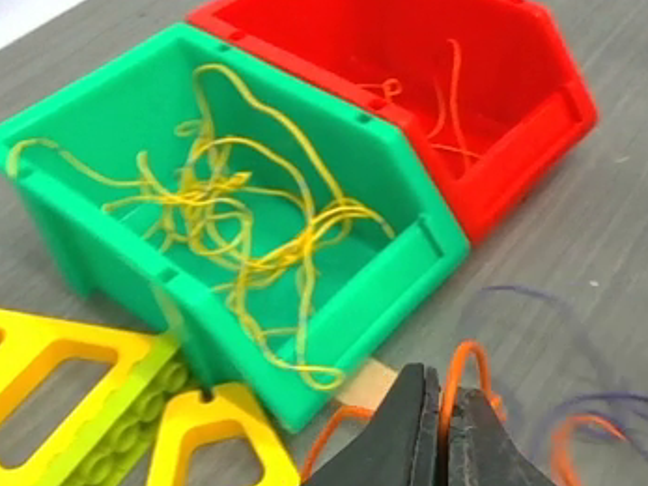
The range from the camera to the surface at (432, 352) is 0.367 m.
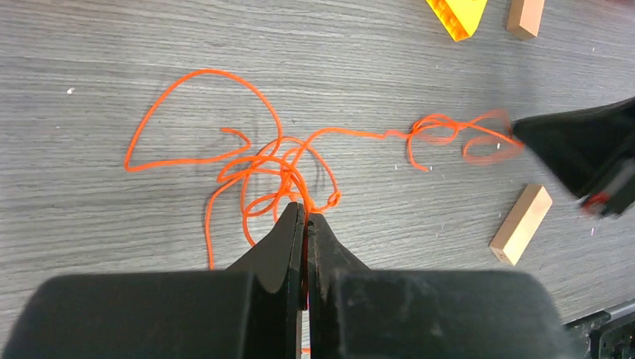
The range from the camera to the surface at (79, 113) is 0.173 m.
